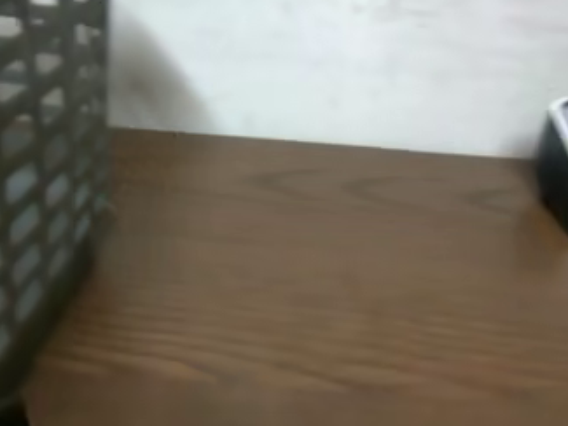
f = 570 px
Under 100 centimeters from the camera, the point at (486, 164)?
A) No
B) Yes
B
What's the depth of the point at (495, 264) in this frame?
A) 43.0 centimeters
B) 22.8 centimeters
A
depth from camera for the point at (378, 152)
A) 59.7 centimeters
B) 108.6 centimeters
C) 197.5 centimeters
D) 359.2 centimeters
A
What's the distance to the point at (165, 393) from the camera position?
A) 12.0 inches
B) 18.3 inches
A
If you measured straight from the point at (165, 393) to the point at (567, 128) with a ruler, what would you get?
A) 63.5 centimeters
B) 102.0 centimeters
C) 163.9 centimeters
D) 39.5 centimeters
D
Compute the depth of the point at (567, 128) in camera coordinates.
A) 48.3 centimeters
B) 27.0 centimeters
A
